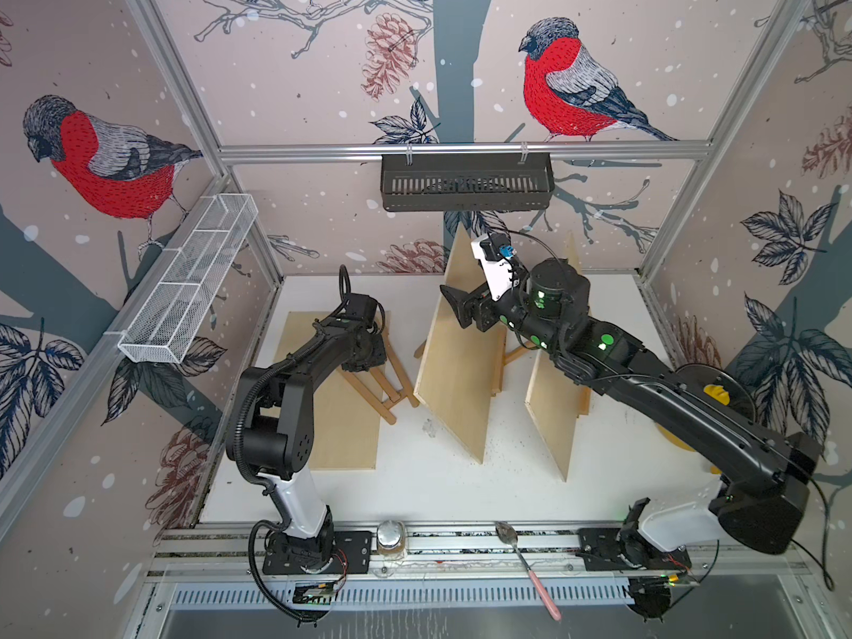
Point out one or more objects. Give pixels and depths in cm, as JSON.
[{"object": "white wire mesh basket", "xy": [165, 325], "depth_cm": 72.0}, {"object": "black hanging basket", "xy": [407, 185], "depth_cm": 94.9}]
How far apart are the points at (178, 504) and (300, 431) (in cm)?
56.0
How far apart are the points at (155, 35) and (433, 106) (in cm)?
55.5
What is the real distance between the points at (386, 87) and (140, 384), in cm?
78.8
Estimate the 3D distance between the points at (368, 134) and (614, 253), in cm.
81.2
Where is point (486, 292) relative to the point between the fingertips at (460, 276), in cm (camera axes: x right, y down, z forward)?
3.3, 3.1, -9.0
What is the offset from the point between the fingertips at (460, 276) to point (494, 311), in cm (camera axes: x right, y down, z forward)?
4.7, 5.9, -7.6
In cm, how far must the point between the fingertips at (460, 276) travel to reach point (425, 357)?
15.1
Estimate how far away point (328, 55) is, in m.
0.814
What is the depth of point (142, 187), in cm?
74.9
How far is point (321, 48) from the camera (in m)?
0.802
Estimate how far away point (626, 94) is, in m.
0.871
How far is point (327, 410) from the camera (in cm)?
93.7
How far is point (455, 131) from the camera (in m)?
0.943
